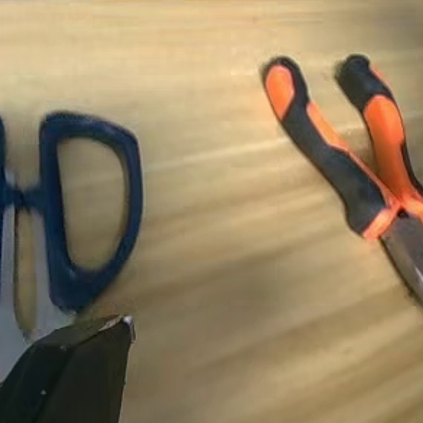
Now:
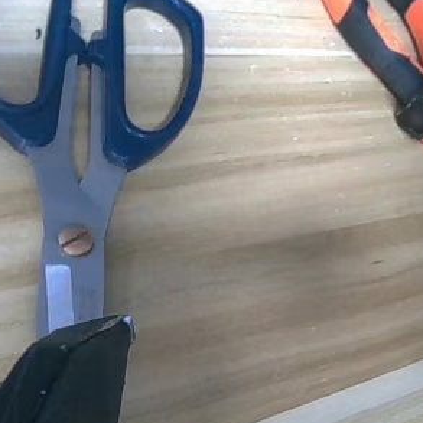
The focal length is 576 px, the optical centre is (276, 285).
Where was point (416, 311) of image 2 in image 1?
[396, 394]
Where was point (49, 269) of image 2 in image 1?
out of view
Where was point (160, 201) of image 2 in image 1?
hidden
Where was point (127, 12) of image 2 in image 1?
[61, 148]
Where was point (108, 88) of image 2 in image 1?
[48, 231]
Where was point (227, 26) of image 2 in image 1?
[165, 138]
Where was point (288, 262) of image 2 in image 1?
[254, 370]
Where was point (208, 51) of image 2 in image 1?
[147, 169]
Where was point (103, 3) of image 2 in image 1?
[35, 145]
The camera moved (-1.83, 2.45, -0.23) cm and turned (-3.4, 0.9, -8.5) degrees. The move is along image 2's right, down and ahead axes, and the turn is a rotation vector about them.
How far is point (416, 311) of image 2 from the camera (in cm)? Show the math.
In image 1: (396, 394)
Lens distortion: small
With the camera's turn undone = (396, 394) rotated by (3.4, -0.9, 8.5) degrees = (371, 374)
Shift in y = 374 − 311 = 63 px
Pixels from centre = 374 − 285 = 89 px
Depth = (focal length × move down − pixels from centre × move ahead) ÷ shift = (576 × 2.45 − 89 × (-0.23)) ÷ 63 = (1411.2 − (-20.47)) ÷ 63 = 1431.67 ÷ 63 = 22.7 cm
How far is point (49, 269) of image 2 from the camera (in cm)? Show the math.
In image 1: out of view, so can't triangulate
Depth ≈ 15.9 cm
